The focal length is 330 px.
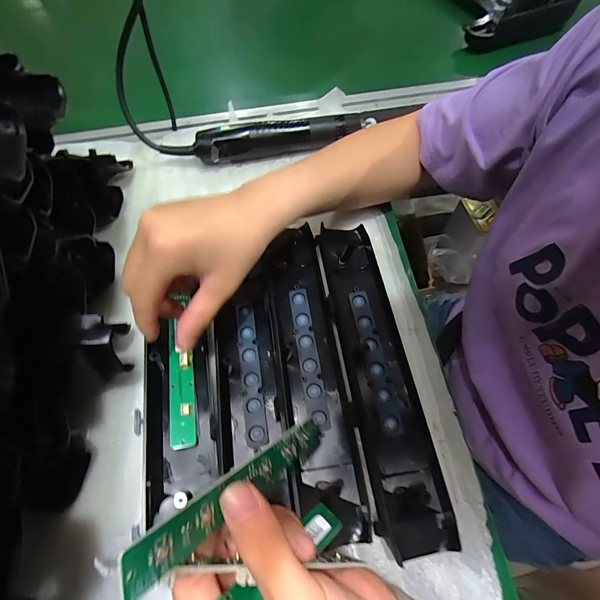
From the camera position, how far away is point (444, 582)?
0.217 metres

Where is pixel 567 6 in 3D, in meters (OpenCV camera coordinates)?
(0.380, -0.417, 0.470)

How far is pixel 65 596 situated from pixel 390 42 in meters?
1.141

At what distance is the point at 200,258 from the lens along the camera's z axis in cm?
21.4

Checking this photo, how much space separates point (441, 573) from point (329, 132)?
419mm

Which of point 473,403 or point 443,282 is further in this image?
point 443,282

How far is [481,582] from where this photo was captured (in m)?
0.221

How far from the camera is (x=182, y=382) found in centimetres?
27.8

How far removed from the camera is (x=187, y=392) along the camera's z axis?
0.907 ft

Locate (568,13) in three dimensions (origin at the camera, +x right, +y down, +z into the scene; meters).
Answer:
(0.389, -0.415, 0.479)

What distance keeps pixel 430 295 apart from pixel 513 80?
3.171 ft

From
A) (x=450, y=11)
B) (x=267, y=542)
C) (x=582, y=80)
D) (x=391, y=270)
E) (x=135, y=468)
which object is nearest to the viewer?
(x=267, y=542)

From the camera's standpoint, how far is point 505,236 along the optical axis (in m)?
0.287

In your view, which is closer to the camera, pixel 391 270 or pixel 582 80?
pixel 582 80

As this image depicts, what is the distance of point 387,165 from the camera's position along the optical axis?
315 millimetres

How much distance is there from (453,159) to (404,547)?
1.054 ft

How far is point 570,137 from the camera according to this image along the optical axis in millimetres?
221

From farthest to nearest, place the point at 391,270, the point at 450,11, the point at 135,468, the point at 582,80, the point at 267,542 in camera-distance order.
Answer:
the point at 450,11, the point at 391,270, the point at 135,468, the point at 582,80, the point at 267,542

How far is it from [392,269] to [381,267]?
0.010 meters

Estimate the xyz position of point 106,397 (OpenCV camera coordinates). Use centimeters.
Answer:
(-16.6, 8.4, 28.4)

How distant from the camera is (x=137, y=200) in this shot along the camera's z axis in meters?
0.388

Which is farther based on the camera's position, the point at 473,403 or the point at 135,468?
the point at 473,403

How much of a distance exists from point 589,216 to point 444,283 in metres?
0.997
